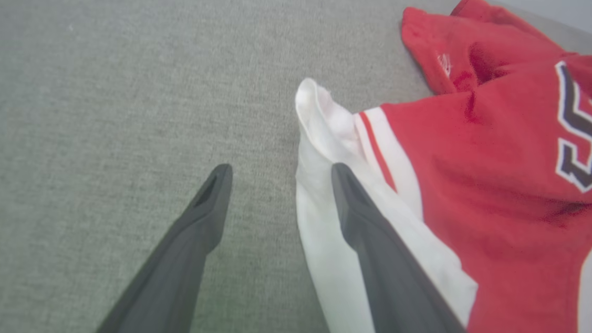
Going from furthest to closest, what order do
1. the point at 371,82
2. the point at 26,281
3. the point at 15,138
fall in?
the point at 371,82
the point at 15,138
the point at 26,281

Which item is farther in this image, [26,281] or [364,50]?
[364,50]

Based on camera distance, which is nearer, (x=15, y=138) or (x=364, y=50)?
(x=15, y=138)

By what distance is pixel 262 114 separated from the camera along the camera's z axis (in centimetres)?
15.0

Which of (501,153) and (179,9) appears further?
(179,9)

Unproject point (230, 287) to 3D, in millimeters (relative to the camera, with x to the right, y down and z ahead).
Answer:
(-29, 53, 114)

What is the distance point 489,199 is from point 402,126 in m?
0.056

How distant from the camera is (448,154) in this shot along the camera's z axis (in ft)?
0.428

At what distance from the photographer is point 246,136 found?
142 millimetres

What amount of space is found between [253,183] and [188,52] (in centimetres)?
10.2

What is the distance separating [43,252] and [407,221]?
0.525 feet

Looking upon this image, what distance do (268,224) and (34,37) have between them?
19.4cm

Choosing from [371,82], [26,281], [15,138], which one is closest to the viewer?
[26,281]

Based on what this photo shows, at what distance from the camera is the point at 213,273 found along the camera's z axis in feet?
0.375

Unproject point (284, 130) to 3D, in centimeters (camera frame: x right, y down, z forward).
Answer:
(-0.7, -2.1, 14.8)

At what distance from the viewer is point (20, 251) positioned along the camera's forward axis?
10.3cm

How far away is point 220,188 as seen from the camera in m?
0.086

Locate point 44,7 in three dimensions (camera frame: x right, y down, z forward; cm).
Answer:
(-18.1, -11.4, 16.5)

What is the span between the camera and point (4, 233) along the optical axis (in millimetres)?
105

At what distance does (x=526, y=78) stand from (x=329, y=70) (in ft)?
0.373

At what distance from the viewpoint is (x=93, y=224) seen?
0.369 ft

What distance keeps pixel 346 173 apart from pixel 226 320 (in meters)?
0.080

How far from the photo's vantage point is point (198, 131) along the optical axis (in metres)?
0.138
